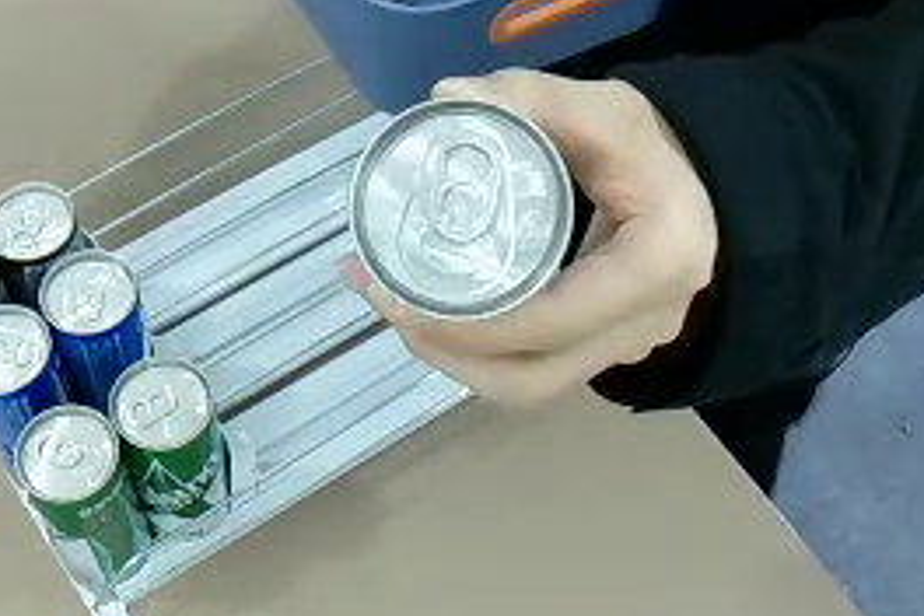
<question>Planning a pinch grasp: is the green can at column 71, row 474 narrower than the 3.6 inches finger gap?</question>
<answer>Yes</answer>
